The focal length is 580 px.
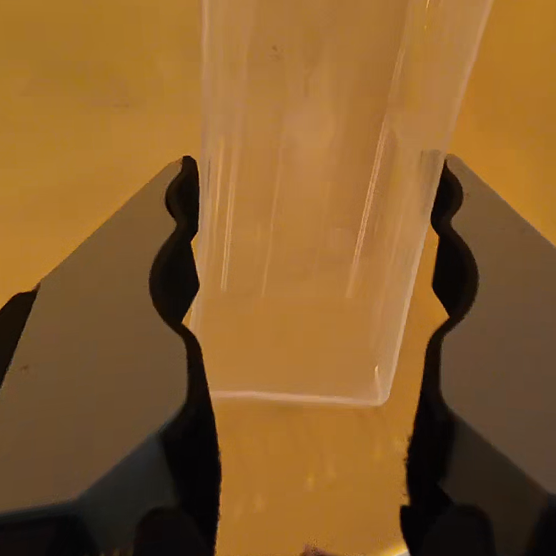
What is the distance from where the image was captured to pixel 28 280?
0.18 metres

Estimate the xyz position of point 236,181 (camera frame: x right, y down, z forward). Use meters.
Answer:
(-0.011, -0.028, 0.156)

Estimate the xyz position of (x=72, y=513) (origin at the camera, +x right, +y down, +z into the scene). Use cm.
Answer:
(-2.1, 2.4, 6.7)

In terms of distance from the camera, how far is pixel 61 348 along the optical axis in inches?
3.37

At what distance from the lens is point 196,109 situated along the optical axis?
160 mm

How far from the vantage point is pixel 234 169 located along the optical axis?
154mm

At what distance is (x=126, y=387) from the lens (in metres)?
0.08

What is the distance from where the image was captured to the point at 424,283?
184mm

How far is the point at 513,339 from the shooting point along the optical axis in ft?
0.27

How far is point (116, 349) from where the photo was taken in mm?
85
